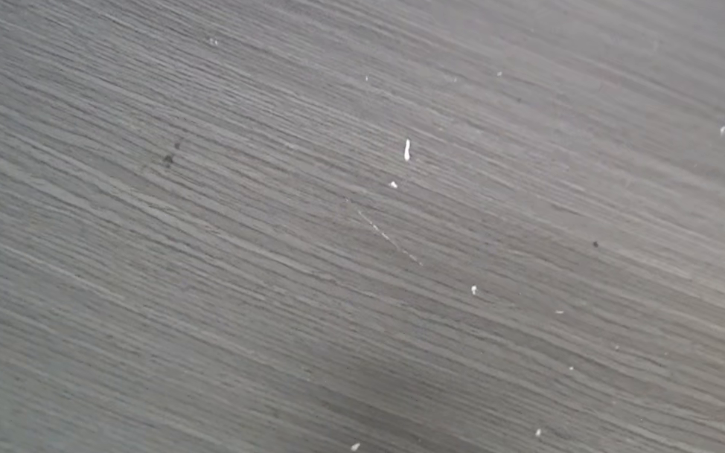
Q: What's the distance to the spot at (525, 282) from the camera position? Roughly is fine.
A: about 0.20 metres
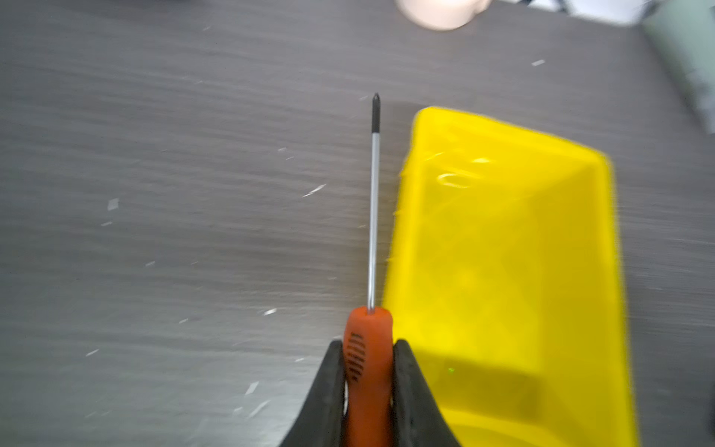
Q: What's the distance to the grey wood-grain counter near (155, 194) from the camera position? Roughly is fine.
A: about 0.25 metres
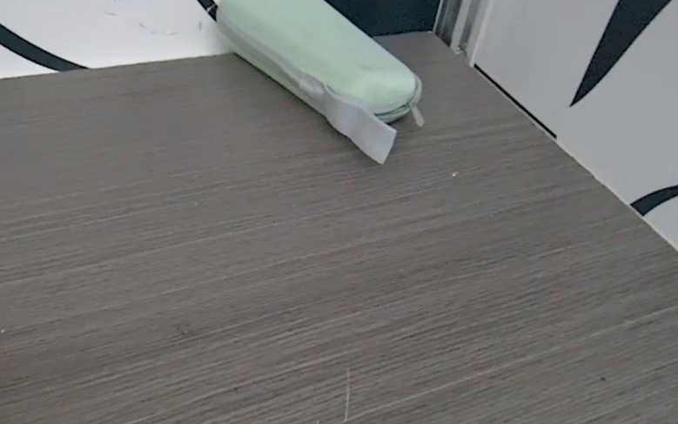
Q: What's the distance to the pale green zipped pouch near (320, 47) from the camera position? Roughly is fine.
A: about 0.43 metres
